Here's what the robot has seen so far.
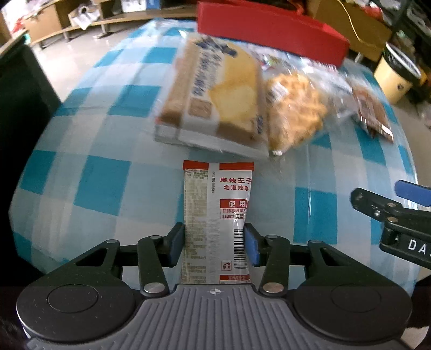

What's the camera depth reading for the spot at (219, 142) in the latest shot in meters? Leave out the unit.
0.156
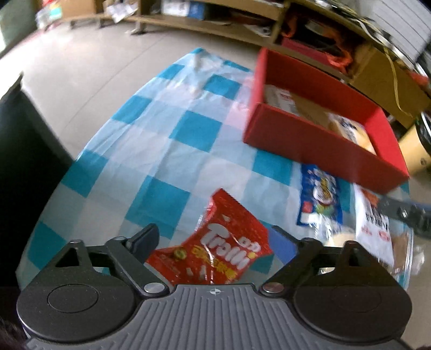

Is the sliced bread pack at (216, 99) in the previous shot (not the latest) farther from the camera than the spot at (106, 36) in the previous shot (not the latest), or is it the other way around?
spot at (106, 36) in the previous shot (not the latest)
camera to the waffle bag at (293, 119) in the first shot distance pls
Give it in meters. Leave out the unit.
0.167
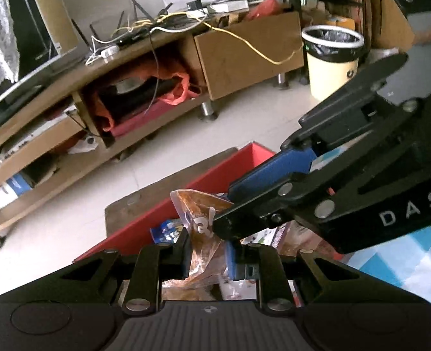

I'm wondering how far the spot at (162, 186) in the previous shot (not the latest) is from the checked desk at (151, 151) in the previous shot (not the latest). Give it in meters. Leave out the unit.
0.048
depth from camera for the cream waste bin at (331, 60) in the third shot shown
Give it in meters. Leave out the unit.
0.731
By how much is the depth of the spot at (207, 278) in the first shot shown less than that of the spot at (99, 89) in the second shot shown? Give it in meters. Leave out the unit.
0.491
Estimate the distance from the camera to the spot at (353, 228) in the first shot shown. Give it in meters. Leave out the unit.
0.179
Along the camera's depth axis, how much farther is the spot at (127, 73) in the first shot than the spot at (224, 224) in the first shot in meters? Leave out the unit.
0.098
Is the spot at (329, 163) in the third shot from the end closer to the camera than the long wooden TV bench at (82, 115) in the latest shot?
yes
